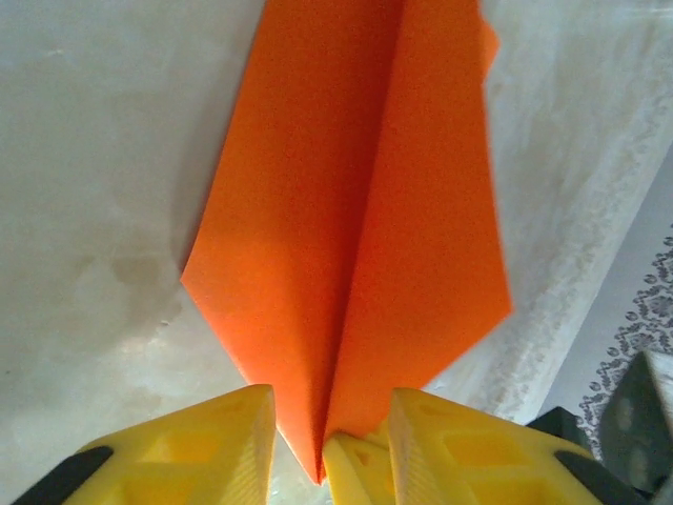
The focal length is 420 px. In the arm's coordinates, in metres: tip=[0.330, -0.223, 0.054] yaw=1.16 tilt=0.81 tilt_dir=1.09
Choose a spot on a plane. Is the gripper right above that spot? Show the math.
Plane: at (358, 209)
Spot straight below the gripper: (239, 334)
Gap right in the picture ≈ 0.040 m
Gap up in the picture ≈ 0.028 m
Picture right, in the arm's axes = (cos(yaw), sin(yaw)) = (cos(1.16), sin(1.16)) = (0.399, 0.917)
Picture up, in the arm's axes = (-sin(yaw), cos(yaw)) = (-0.917, 0.399)
Move = gap right · picture right + gap up · picture up = 0.040 · (0.399, 0.917) + 0.028 · (-0.917, 0.399) = (-0.010, 0.048) m
Goal = tip + move = (0.330, -0.223) + (-0.010, 0.048) = (0.320, -0.175) m
Distance to move = √((-0.010)² + 0.048²) = 0.049 m
Lined up (within 0.02 m)? 0.049 ≥ 0.02, so no
